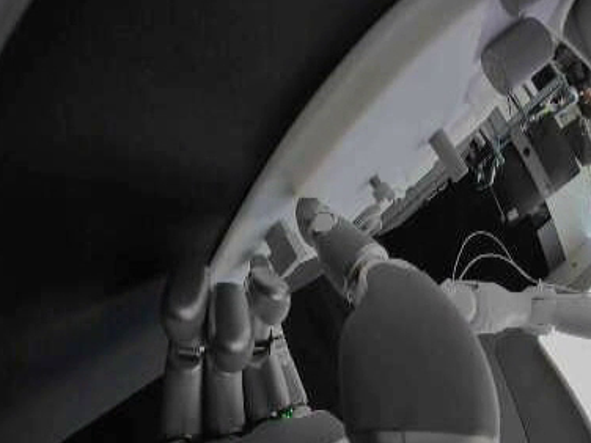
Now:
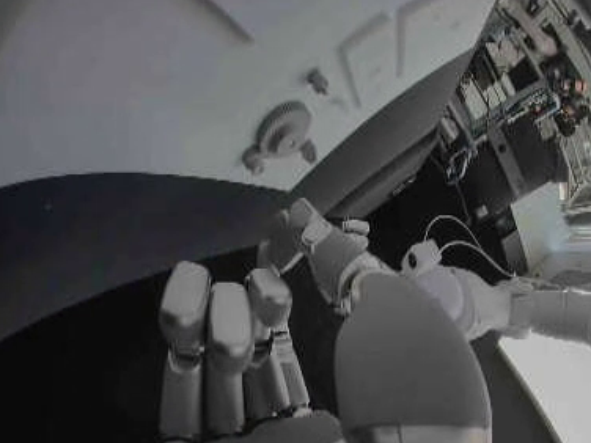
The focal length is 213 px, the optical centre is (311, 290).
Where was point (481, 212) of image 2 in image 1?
[512, 215]
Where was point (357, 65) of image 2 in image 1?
[413, 177]
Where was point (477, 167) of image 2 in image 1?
[505, 172]
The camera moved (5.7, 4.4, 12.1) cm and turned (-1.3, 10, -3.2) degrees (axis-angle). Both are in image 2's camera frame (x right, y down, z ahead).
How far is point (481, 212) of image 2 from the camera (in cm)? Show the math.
Match in image 1: (512, 215)
Lens distortion: too large to triangulate
Depth ≈ 97.2 cm
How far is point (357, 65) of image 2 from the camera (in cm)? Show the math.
Match in image 1: (413, 177)
Lens distortion: too large to triangulate
Depth ≈ 15.2 cm
